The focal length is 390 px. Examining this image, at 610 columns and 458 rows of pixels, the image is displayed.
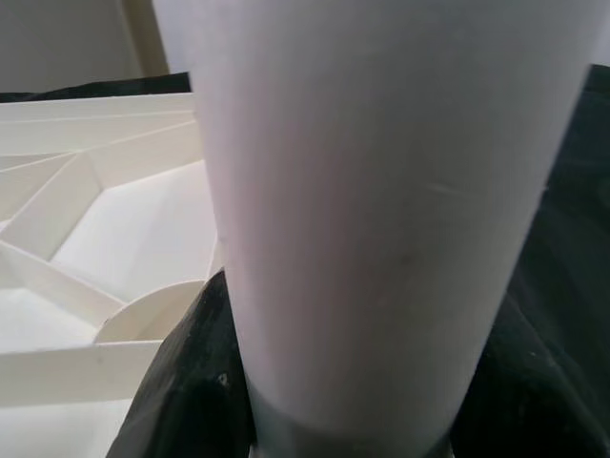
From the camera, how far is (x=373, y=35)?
0.127 feet

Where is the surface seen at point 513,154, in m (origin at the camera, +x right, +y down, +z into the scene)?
(0.025, -0.008, 0.046)

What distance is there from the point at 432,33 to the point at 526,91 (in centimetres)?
1.4

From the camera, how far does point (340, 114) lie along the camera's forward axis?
4.2 centimetres

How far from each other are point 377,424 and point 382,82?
46 millimetres

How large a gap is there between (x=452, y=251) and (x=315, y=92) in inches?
1.08

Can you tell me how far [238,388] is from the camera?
0.195ft

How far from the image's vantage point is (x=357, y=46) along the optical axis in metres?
0.04

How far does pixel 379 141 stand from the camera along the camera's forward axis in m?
0.04

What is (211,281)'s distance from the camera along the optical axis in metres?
0.07

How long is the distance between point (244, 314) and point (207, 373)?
0.035 feet

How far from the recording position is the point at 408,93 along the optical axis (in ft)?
0.14

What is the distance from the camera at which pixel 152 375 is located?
61mm

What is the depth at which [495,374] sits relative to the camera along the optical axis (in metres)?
0.06

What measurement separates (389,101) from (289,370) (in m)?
0.04

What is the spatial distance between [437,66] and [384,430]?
4.9 centimetres

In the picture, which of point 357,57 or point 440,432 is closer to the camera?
point 357,57

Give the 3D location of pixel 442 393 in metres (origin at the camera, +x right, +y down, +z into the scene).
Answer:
(0.020, 0.024, 0.055)

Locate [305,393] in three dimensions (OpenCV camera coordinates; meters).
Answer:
(0.000, 0.024, 0.055)
